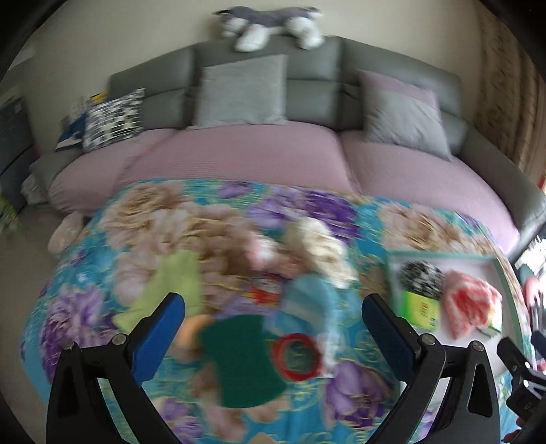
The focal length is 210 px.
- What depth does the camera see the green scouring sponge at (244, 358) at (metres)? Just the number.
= 0.180
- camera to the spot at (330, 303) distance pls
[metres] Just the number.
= 0.193
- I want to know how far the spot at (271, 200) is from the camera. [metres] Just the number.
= 0.410
